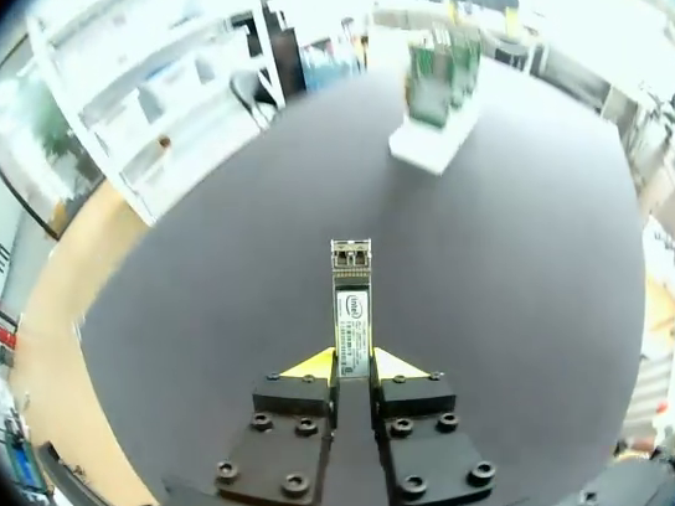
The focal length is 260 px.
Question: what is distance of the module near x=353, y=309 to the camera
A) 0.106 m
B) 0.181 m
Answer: A

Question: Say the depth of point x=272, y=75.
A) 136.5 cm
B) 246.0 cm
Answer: A

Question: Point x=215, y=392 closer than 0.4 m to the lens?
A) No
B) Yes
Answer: B

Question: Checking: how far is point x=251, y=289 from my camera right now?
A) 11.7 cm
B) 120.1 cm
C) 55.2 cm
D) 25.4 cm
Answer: D

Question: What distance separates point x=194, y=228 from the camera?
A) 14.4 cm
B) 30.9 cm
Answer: B

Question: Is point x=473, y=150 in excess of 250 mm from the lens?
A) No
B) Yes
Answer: B

